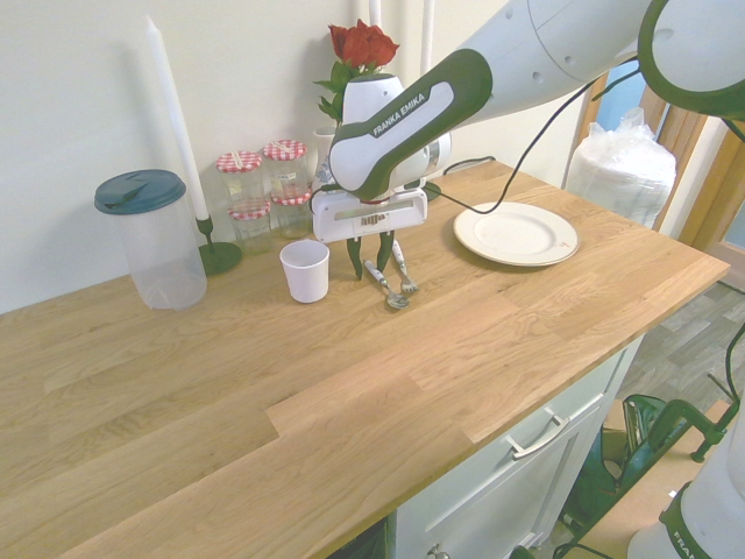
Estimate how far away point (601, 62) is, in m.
0.401
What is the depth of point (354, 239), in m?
0.786
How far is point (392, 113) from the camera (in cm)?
50.2
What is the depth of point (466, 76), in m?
0.435
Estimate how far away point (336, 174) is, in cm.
58.6
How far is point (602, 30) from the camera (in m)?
0.374
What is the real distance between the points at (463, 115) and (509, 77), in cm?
5.3
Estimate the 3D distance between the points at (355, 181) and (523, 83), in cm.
22.3
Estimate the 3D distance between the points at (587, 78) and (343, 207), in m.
0.404
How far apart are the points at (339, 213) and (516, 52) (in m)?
0.386
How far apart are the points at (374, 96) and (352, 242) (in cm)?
25.0
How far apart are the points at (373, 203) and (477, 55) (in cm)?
33.3
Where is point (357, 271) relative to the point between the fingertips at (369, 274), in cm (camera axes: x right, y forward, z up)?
-2.1, -2.8, 0.4
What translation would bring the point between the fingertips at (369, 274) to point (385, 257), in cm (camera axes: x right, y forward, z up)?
3.0, -2.3, 3.0
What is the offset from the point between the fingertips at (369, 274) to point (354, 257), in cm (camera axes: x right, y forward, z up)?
-2.7, -4.8, 2.8
